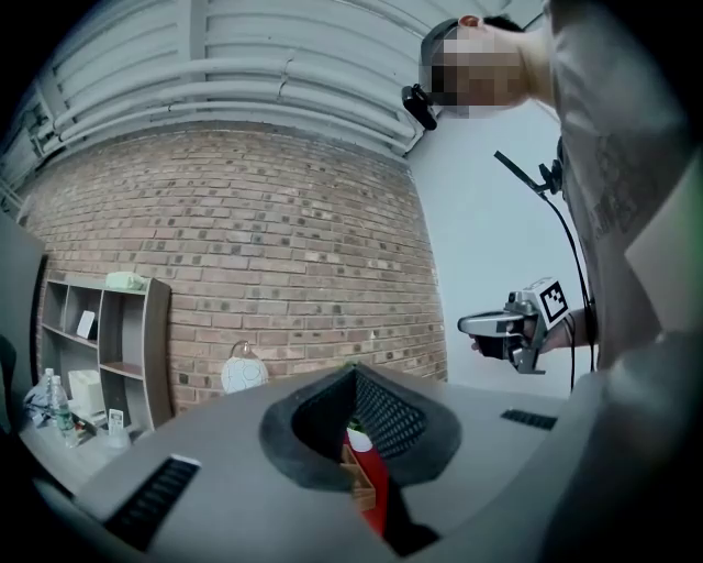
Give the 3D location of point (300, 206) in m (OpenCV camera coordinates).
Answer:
(-0.270, -0.391, 0.791)

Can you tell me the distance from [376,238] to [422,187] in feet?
2.509

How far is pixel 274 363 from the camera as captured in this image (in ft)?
1.872

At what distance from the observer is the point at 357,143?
115.3 centimetres

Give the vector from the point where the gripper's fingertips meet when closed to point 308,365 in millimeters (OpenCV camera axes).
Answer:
(-189, 287, 509)

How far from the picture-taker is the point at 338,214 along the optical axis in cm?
87.1

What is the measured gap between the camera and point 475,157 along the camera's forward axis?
2.658ft

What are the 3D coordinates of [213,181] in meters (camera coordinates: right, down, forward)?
(-0.724, -0.520, 0.634)

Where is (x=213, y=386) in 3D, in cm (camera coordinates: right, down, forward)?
(-52.4, 39.5, 45.3)

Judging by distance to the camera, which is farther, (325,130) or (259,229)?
(325,130)

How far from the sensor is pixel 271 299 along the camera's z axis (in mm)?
632

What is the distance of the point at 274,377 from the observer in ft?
1.817

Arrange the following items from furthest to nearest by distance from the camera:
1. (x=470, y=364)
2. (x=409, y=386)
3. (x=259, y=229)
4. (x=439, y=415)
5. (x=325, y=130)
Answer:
(x=325, y=130), (x=470, y=364), (x=259, y=229), (x=409, y=386), (x=439, y=415)

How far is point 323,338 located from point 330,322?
72 millimetres

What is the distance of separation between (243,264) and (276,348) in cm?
36.9

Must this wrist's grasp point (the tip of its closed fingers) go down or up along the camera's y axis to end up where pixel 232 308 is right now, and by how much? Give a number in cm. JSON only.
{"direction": "down", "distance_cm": 5.1}

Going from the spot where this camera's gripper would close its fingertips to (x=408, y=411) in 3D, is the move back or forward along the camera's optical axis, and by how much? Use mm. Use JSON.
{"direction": "back", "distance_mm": 52}

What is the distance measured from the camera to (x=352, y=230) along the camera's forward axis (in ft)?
2.874

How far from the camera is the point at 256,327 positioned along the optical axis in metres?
0.581

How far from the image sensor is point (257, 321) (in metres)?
0.588

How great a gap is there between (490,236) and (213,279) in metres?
1.385

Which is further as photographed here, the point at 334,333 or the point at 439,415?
the point at 334,333

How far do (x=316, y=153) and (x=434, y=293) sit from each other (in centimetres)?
122.3

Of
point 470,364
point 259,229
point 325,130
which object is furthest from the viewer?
point 325,130

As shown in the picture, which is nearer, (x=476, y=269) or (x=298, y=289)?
(x=298, y=289)

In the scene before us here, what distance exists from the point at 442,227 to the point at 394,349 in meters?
0.884

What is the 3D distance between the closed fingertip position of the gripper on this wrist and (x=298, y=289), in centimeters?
62.4
